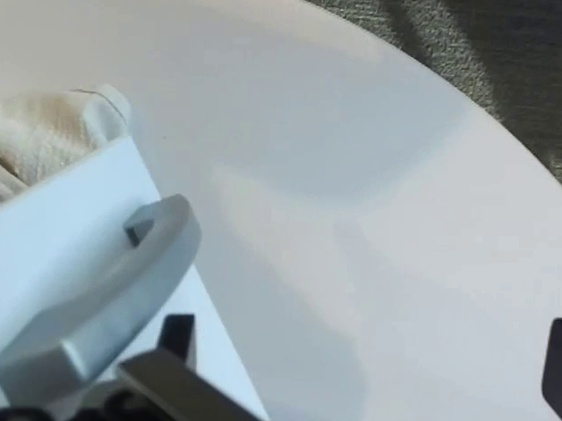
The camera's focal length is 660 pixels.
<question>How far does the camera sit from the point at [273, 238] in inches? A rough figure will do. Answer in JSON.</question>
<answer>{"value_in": 18}</answer>
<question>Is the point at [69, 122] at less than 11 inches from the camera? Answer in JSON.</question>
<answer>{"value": false}</answer>
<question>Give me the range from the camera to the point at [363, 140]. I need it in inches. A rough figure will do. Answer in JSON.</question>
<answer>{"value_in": 17}</answer>
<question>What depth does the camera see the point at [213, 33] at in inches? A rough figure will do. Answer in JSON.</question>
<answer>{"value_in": 17}</answer>
